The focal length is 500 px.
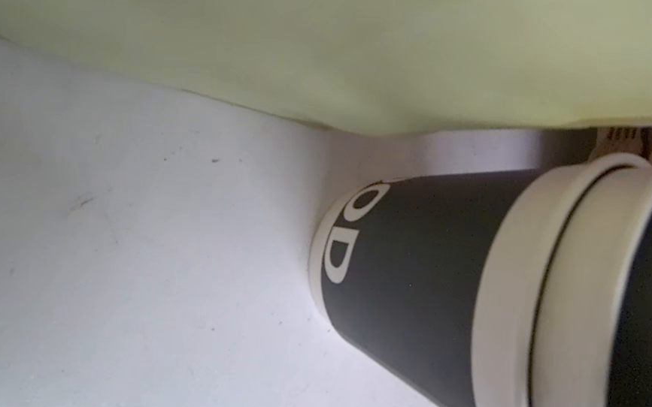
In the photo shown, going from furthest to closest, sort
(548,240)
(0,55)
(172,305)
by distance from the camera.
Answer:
(172,305) → (0,55) → (548,240)

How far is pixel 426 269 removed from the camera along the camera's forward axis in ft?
0.439

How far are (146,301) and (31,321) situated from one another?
2.8 cm

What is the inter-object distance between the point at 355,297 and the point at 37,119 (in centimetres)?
9.8

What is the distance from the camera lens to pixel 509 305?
0.105 meters

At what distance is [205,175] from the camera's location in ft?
0.571

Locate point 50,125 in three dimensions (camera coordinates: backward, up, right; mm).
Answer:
(-152, 19, -71)

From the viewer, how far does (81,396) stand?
0.162 meters

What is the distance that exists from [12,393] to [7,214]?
45mm

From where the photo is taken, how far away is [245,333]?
18.7cm

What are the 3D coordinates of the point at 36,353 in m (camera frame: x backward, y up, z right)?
(-0.155, -0.038, -0.075)

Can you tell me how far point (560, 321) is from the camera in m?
0.095

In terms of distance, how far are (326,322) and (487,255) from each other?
10.1cm

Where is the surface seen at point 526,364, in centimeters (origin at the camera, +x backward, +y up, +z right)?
(-10.1, -3.2, 4.3)

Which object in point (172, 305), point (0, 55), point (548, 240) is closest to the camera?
point (548, 240)

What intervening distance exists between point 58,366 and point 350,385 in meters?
0.104

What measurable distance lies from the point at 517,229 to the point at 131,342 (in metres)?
0.121

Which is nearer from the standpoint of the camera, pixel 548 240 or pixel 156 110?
pixel 548 240

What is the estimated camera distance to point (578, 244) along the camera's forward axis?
0.317 feet

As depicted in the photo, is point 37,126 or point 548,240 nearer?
point 548,240

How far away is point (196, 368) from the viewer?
7.03 inches

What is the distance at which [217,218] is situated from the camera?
17.8cm
